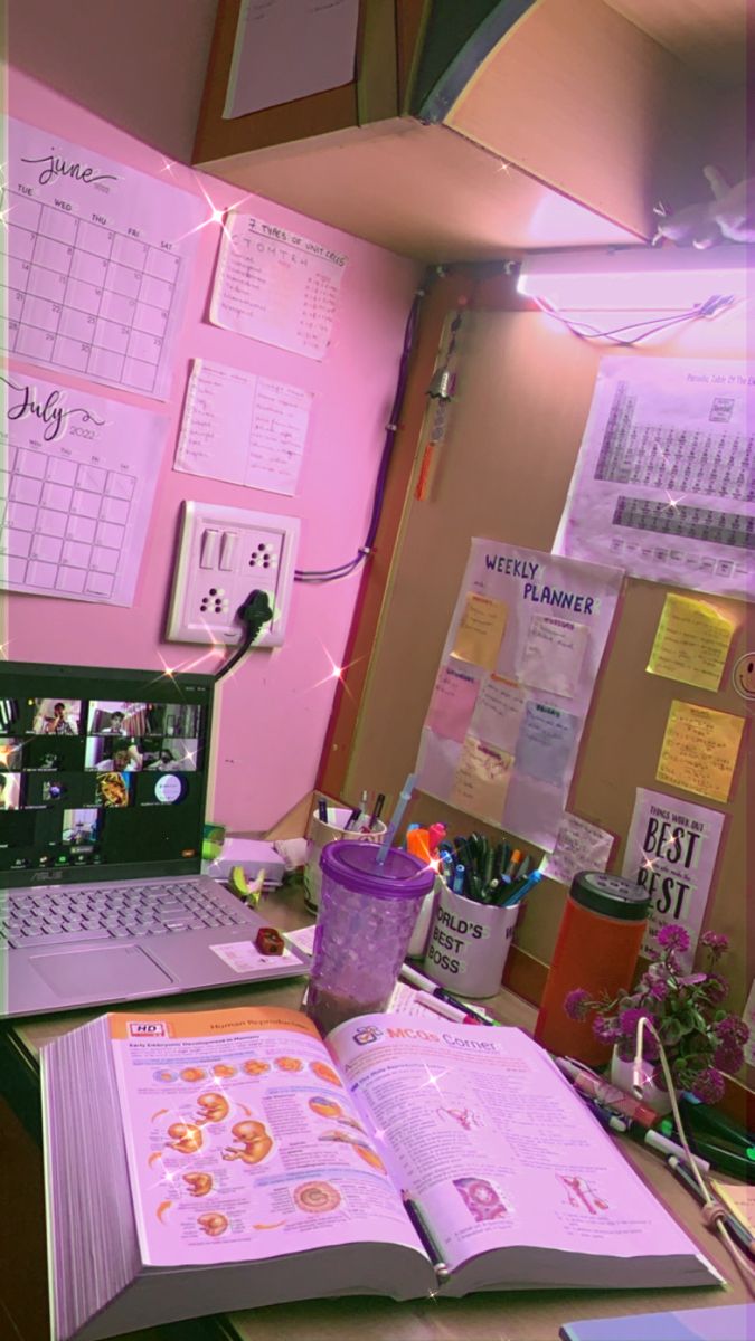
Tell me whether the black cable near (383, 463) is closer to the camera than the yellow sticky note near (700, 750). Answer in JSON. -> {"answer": false}
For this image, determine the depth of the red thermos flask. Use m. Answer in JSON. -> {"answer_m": 1.26}
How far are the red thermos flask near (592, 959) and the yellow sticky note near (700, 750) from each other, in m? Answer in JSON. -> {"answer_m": 0.21}
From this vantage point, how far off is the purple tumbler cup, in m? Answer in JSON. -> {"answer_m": 1.22}
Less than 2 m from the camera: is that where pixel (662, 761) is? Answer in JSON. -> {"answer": true}
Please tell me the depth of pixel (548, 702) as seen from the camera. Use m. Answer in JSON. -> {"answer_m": 1.43}
